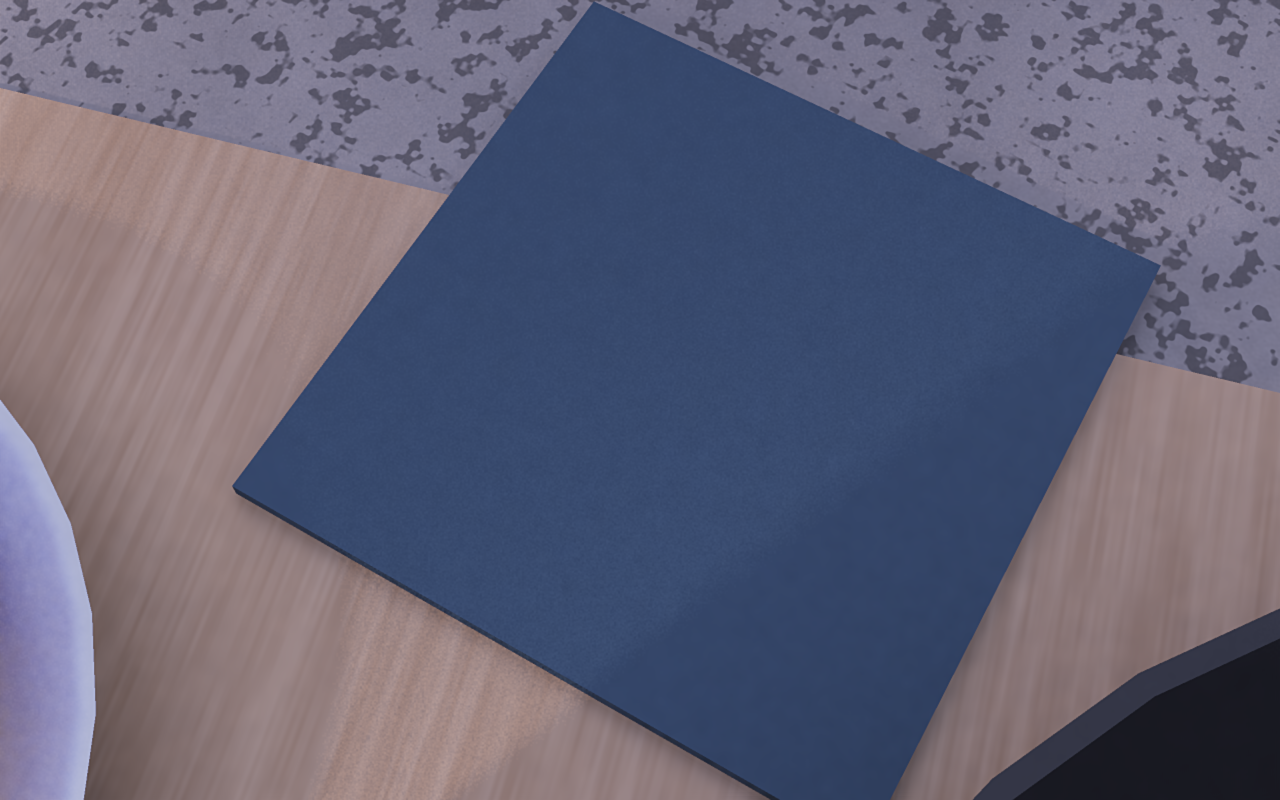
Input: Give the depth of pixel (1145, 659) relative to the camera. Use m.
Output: It's 0.227m away.
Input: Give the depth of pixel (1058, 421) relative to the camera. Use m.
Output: It's 0.240m away.
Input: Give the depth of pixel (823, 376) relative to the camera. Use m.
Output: It's 0.243m away.
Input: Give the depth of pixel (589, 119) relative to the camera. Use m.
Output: It's 0.263m away.
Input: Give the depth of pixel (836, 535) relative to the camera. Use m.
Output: It's 0.232m away.
